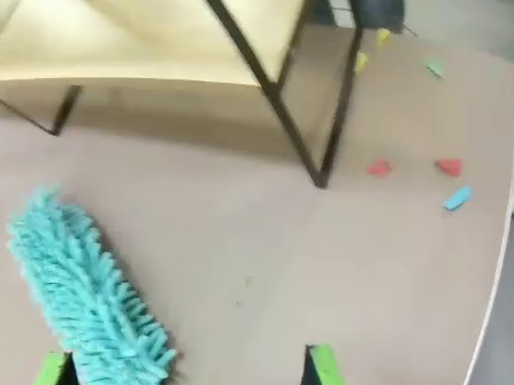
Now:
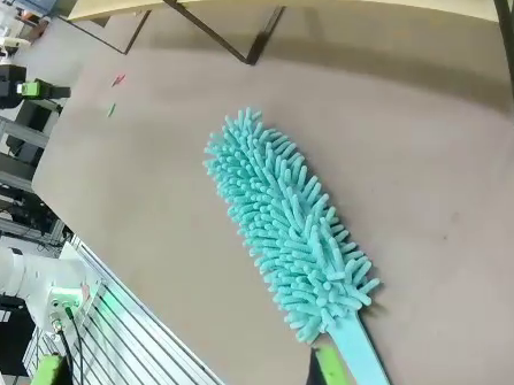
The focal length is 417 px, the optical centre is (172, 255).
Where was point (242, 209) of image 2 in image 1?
[41, 291]
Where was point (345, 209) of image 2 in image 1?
[142, 281]
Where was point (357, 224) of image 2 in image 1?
[153, 295]
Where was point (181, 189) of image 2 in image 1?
out of view
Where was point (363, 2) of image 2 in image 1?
[127, 82]
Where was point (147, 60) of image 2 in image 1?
out of view
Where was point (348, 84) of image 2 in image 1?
[143, 151]
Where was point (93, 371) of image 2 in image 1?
out of view
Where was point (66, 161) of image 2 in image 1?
out of view
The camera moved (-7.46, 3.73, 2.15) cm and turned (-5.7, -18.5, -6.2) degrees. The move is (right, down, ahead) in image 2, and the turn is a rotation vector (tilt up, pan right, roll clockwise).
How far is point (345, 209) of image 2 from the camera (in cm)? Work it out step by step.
Match in image 1: (142, 281)
Lens distortion: too large to triangulate
Depth ≈ 41.7 cm
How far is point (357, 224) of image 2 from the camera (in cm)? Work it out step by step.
Match in image 1: (153, 295)
Lens distortion: too large to triangulate
Depth ≈ 40.5 cm
